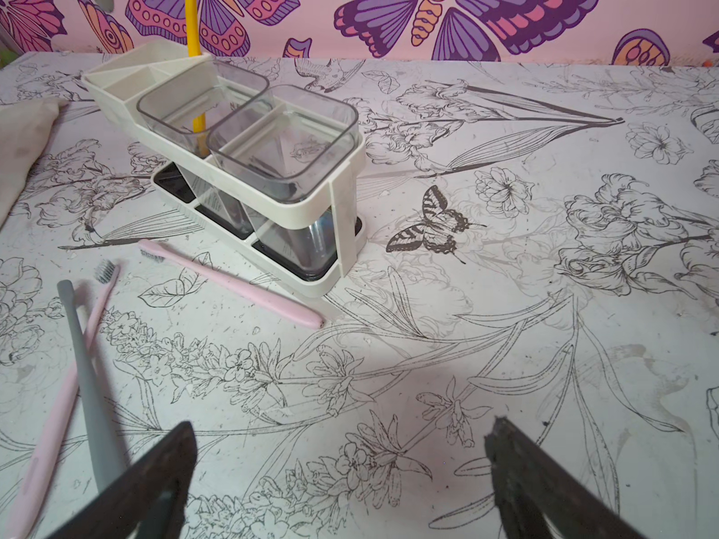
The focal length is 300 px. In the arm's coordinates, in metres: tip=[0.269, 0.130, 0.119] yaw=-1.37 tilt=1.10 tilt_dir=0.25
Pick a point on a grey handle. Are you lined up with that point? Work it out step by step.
Grey handle: at (106, 455)
Spot straight below the gripper: (359, 472)
Gap right in the image ≈ -0.160 m
Gap up in the image ≈ 0.008 m
Image right, in the arm's axes = (cos(yaw), sin(yaw)) = (cos(-1.37), sin(-1.37)) = (0.199, -0.980)
Image up, in the arm's axes = (-sin(yaw), cos(yaw)) = (0.980, 0.199)
Move = gap right × image right + gap up × image up = -0.160 × (0.199, -0.980) + 0.008 × (0.980, 0.199) = (-0.024, 0.158) m
Target = tip + move = (0.269, 0.130) + (-0.024, 0.158) = (0.245, 0.288) m
Distance to move = √((-0.024)² + 0.158²) = 0.160 m
Lined up (within 0.02 m)? 0.160 ≥ 0.02, so no
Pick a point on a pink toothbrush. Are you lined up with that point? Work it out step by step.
Pink toothbrush: at (293, 310)
Spot straight below the gripper: (359, 472)
Gap right in the image ≈ -0.049 m
Gap up in the image ≈ 0.100 m
Image right, in the arm's axes = (cos(yaw), sin(yaw)) = (cos(-1.37), sin(-1.37)) = (0.199, -0.980)
Image up, in the arm's axes = (-sin(yaw), cos(yaw)) = (0.980, 0.199)
Move = gap right × image right + gap up × image up = -0.049 × (0.199, -0.980) + 0.100 × (0.980, 0.199) = (0.088, 0.068) m
Target = tip + move = (0.269, 0.130) + (0.088, 0.068) = (0.357, 0.198) m
Distance to move = √(0.088² + 0.068²) = 0.111 m
Lined up (within 0.02 m)? 0.111 ≥ 0.02, so no
